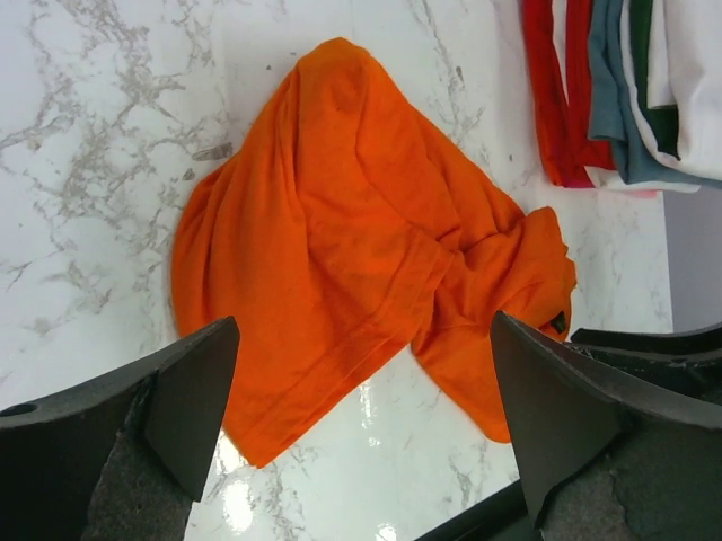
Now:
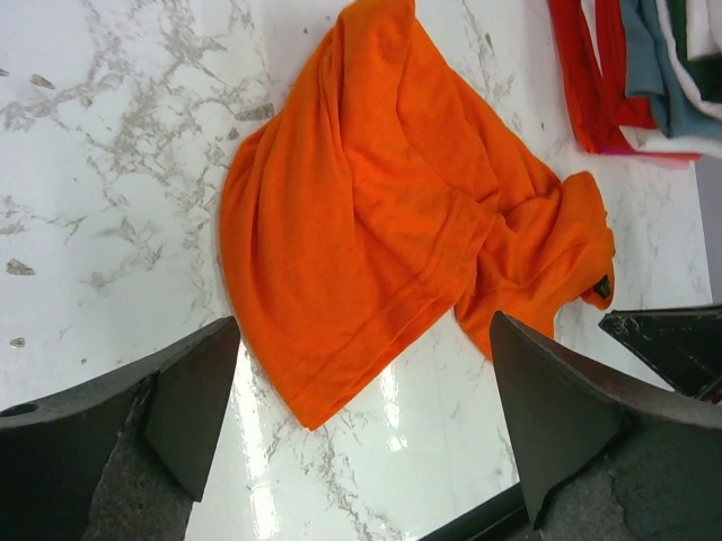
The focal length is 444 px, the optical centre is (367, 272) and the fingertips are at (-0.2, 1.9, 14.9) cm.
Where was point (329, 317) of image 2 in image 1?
[281, 357]
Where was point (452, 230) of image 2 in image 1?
[410, 270]
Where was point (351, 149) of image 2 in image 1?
[306, 194]
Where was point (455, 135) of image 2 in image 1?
[416, 175]
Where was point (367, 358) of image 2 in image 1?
[318, 396]
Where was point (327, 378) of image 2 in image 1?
[277, 416]
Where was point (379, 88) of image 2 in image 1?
[335, 136]
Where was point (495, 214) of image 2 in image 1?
[454, 253]
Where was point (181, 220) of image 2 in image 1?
[131, 263]
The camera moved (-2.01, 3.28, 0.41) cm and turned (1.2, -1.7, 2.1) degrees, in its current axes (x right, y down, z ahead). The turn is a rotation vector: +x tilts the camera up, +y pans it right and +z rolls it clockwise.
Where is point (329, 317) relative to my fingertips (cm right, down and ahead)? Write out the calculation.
In image 1: (281, 357)
Lens distortion: small
Corrected for the turn = (281, 357) rotated by (-1.2, 1.7, -2.1) degrees = (298, 369)
Disparity in y = 369 - 317 = 52 px
Pixels from centre = 369 - 272 = 97 px
Depth = (focal length * move down - pixels from centre * move ahead) / disparity = (444 * 3.28 - 97 * 0.41) / 52 = (1456.32 - 39.77) / 52 = 1416.55 / 52 = 27.2 cm
Right of the camera = (x - centre x) * depth / focal length = (329 - 367) * 27.2 / 444 = -2.3 cm
Down from the camera = (y - centre y) * depth / focal length = (317 - 272) * 27.2 / 444 = 2.8 cm
Offset = (right, down, depth) - fingertips = (-2.3, 2.8, 27.2) - (-0.2, 1.9, 14.9) = (-2.1, 0.9, 12.3) cm
Between the fingers? no
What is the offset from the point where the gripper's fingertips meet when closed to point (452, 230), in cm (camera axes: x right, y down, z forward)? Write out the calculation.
In image 1: (410, 270)
Lens distortion: small
Corrected for the turn = (410, 270) rotated by (-1.2, 1.7, -2.1) degrees = (423, 277)
Disparity in y = 277 - 230 = 47 px
Pixels from centre = 277 - 272 = 5 px
Depth = (focal length * move down - pixels from centre * move ahead) / disparity = (444 * 3.28 - 5 * 0.41) / 47 = (1456.32 - 2.05) / 47 = 1454.27 / 47 = 30.9 cm
Right of the camera = (x - centre x) * depth / focal length = (452 - 367) * 30.9 / 444 = 5.9 cm
Down from the camera = (y - centre y) * depth / focal length = (230 - 272) * 30.9 / 444 = -2.9 cm
Offset = (right, down, depth) - fingertips = (5.9, -2.9, 30.9) - (-0.2, 1.9, 14.9) = (6.1, -4.8, 16.0) cm
Between the fingers? no
